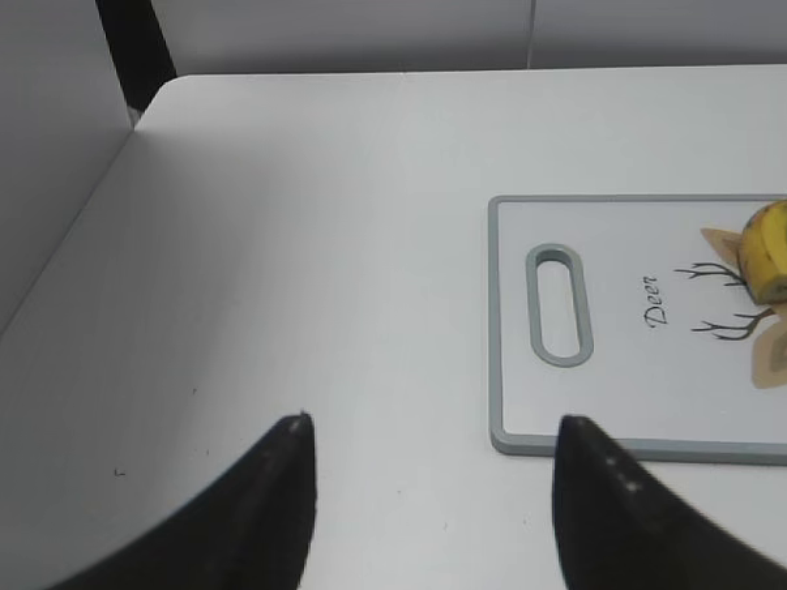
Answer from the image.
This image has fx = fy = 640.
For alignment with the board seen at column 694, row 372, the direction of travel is right.
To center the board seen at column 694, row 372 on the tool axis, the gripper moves 16.8 centimetres right and 11.6 centimetres down.
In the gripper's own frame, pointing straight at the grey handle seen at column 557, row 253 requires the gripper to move down.
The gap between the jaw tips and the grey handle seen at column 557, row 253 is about 37.9 centimetres.
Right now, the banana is 37.4 centimetres from the gripper tips.
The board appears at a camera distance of 40.4 centimetres.
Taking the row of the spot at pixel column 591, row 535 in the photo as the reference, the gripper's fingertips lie above it.
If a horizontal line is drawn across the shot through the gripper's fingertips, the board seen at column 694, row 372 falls above it.
